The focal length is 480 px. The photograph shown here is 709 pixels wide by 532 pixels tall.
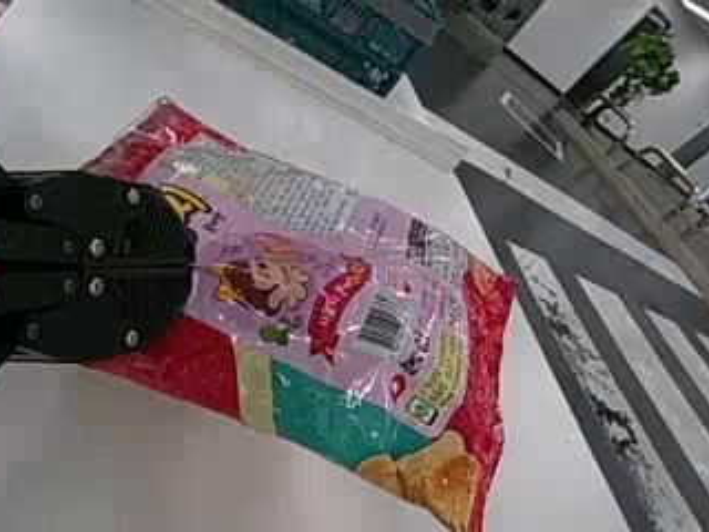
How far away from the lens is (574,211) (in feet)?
14.877

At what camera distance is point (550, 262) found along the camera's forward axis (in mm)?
3204

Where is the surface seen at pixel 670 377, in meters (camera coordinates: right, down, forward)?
(2.043, 0.727, 3.152)

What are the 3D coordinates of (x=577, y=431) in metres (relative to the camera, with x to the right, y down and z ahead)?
(0.229, 0.170, 0.499)

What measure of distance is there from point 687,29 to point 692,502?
1053.1 cm

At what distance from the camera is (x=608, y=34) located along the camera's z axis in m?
9.179

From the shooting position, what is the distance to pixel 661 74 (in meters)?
7.366

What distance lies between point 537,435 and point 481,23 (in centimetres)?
1027.2

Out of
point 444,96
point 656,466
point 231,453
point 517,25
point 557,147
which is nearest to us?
point 231,453

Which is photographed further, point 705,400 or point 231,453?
point 705,400

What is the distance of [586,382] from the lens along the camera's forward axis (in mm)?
2384

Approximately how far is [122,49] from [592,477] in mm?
618

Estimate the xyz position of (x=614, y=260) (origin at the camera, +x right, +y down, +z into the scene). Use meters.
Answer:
(2.290, -0.049, 4.284)

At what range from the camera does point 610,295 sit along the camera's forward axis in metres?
3.521

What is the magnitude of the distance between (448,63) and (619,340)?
3.909 metres

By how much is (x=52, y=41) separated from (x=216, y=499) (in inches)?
16.16

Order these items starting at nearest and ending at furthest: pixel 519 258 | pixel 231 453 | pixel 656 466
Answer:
pixel 231 453 → pixel 656 466 → pixel 519 258

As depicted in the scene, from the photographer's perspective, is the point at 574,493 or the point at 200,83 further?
the point at 200,83

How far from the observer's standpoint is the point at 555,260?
3.290m

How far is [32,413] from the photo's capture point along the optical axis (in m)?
0.225

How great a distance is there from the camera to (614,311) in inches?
132.47

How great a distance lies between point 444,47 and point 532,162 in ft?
7.643

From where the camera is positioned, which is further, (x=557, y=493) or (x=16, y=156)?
(x=557, y=493)
